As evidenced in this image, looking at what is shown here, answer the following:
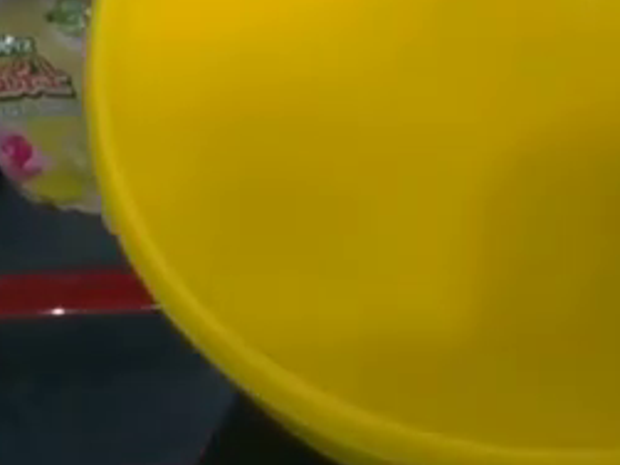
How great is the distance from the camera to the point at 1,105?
0.67 m

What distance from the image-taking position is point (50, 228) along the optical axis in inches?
28.91

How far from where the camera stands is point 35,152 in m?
0.69

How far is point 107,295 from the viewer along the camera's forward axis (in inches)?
28.55

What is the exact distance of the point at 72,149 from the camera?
68.6 centimetres

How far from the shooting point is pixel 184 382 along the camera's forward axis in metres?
1.05
